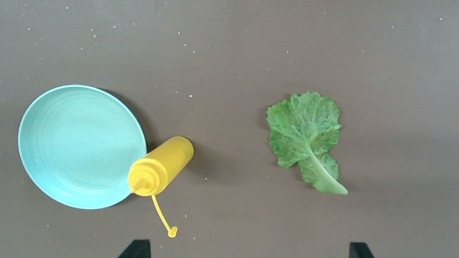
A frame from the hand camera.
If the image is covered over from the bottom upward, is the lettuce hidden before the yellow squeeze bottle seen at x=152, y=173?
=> no
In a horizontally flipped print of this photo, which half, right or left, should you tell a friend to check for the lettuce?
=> left
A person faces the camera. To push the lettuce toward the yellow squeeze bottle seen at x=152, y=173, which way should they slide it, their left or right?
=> right
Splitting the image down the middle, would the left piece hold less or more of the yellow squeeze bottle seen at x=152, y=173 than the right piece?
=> more
